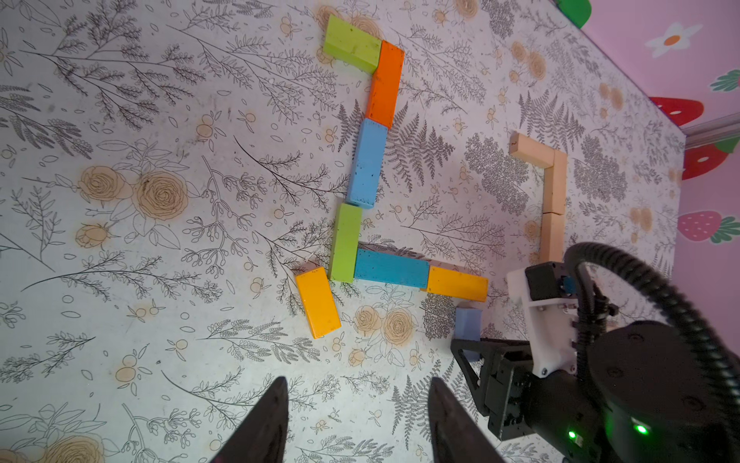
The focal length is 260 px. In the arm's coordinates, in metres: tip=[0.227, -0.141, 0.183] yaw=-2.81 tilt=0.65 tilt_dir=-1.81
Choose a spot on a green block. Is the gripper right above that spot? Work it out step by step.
Green block: at (350, 44)
Where the gripper would land: (294, 306)
Offset right in the picture ≈ 0.053 m
Offset up in the picture ≈ 0.256 m
Picture right, in the arm's axes = (cos(yaw), sin(yaw)) = (cos(-2.81), sin(-2.81)) = (-0.946, -0.326)
Picture up, in the arm's axes = (-sin(yaw), cos(yaw)) = (0.326, -0.946)
Move = offset right × picture right + offset up × picture up = 0.053 × (-0.946, -0.326) + 0.256 × (0.326, -0.946) = (0.033, -0.259) m
Goal = tip + move = (0.227, -0.141) + (0.033, -0.259) = (0.260, -0.400) m
Distance to move = √(0.033² + (-0.259)²) = 0.261 m
Lined up (within 0.02 m)? 0.261 ≥ 0.02, so no
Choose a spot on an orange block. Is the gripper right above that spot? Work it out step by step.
Orange block: at (386, 78)
Where the gripper would land: (294, 306)
Offset right in the picture ≈ 0.095 m
Offset up in the picture ≈ 0.231 m
Picture right, in the arm's axes = (cos(yaw), sin(yaw)) = (cos(-2.81), sin(-2.81)) = (-0.946, -0.326)
Picture up, in the arm's axes = (-sin(yaw), cos(yaw)) = (0.326, -0.946)
Move = offset right × picture right + offset up × picture up = 0.095 × (-0.946, -0.326) + 0.231 × (0.326, -0.946) = (-0.015, -0.249) m
Goal = tip + move = (0.227, -0.141) + (-0.015, -0.249) = (0.212, -0.390) m
Distance to move = √((-0.015)² + (-0.249)²) = 0.249 m
Lined up (within 0.02 m)? 0.249 ≥ 0.02, so no
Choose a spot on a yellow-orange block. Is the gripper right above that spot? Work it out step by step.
Yellow-orange block: at (312, 282)
Where the gripper would land: (294, 306)
Offset right in the picture ≈ 0.014 m
Offset up in the picture ≈ 0.024 m
Picture right, in the arm's axes = (cos(yaw), sin(yaw)) = (cos(-2.81), sin(-2.81)) = (-0.946, -0.326)
Picture up, in the arm's axes = (-sin(yaw), cos(yaw)) = (0.326, -0.946)
Move = offset right × picture right + offset up × picture up = 0.014 × (-0.946, -0.326) + 0.024 × (0.326, -0.946) = (-0.005, -0.027) m
Goal = tip + move = (0.227, -0.141) + (-0.005, -0.027) = (0.222, -0.168) m
Distance to move = √((-0.005)² + (-0.027)²) = 0.027 m
Lined up (within 0.02 m)? 0.027 ≥ 0.02, so no
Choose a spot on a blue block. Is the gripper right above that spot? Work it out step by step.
Blue block: at (374, 132)
Where the gripper would land: (294, 306)
Offset right in the picture ≈ 0.080 m
Offset up in the picture ≈ 0.170 m
Picture right, in the arm's axes = (cos(yaw), sin(yaw)) = (cos(-2.81), sin(-2.81)) = (-0.946, -0.326)
Picture up, in the arm's axes = (-sin(yaw), cos(yaw)) = (0.326, -0.946)
Move = offset right × picture right + offset up × picture up = 0.080 × (-0.946, -0.326) + 0.170 × (0.326, -0.946) = (-0.020, -0.187) m
Goal = tip + move = (0.227, -0.141) + (-0.020, -0.187) = (0.207, -0.328) m
Distance to move = √((-0.020)² + (-0.187)²) = 0.188 m
Lined up (within 0.02 m)? 0.188 ≥ 0.02, so no
